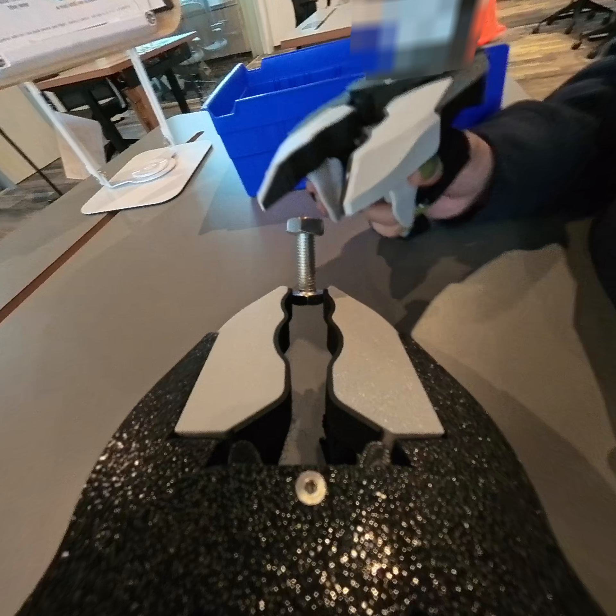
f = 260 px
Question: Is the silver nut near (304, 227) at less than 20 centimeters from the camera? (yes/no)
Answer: Yes.

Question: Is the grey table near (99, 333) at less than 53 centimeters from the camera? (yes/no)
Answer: Yes.

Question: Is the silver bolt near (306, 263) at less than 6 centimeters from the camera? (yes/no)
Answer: No.

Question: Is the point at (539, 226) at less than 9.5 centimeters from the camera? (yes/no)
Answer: No.

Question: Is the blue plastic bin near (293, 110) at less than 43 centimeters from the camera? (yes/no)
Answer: Yes.

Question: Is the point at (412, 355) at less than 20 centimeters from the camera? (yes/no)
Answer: Yes.

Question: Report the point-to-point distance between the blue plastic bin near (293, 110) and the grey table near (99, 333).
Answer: About 28.2 centimeters.

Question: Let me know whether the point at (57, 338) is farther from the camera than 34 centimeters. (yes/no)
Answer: No.

